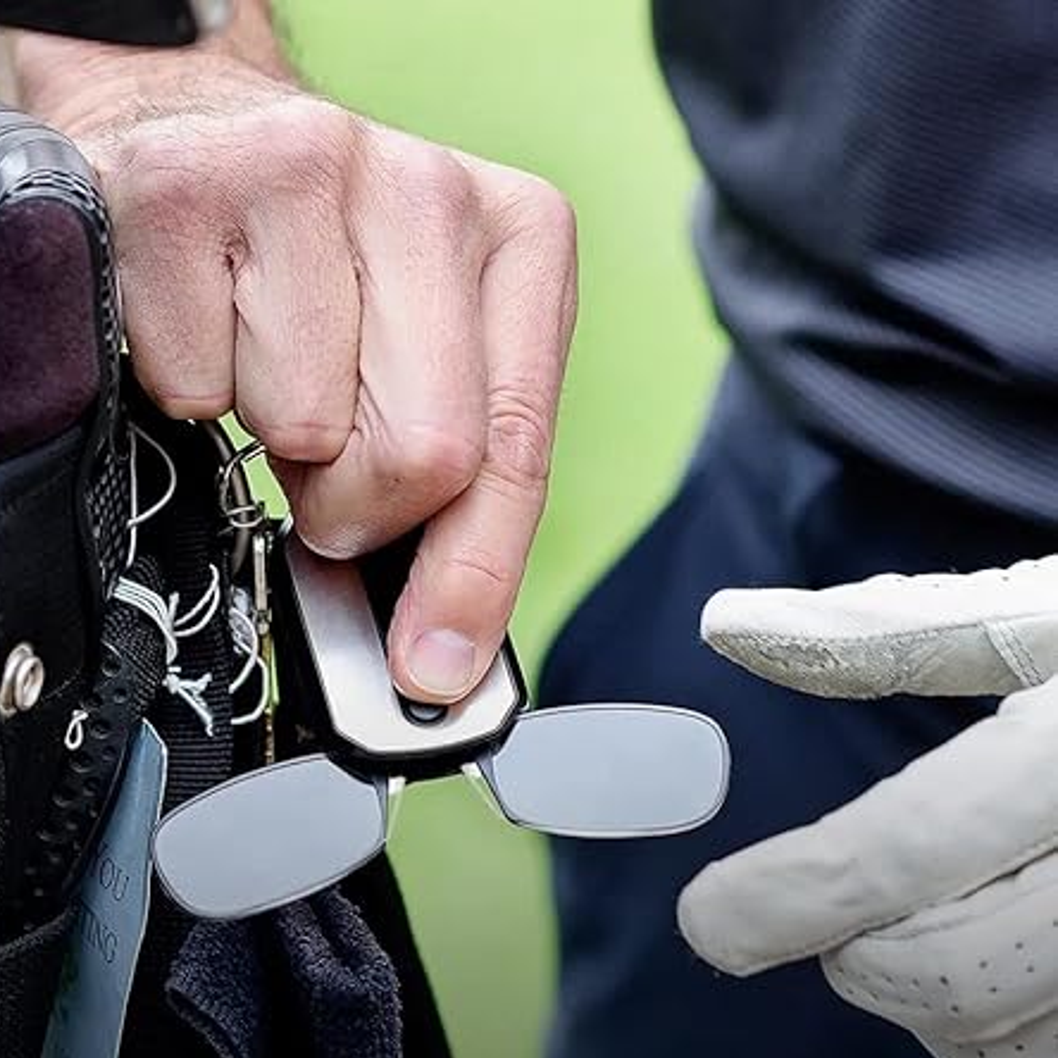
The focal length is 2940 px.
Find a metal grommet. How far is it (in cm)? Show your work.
Pixel: (20, 682)
Edges: (10, 716), (29, 646)
Span in the image = √((29 - 10)² + (716 - 646)²) = 73 px
Physical span ≈ 1.1 cm
Depth = focal length · physical span / span in the image = 2940 · 1.1 / 73 = 44.3 cm
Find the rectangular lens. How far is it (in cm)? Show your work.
Pixel: (611, 770)
Edges: (482, 773), (727, 768)
Span in the image = √((727 - 482)² + (773 - 768)²) = 245 px
Physical span ≈ 4.2 cm
Depth = focal length · physical span / span in the image = 2940 · 4.2 / 245 = 50.4 cm
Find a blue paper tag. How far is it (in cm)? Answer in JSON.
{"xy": [89, 1013], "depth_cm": 49.9}
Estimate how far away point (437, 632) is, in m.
0.497
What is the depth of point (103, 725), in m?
0.486
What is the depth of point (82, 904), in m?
0.497
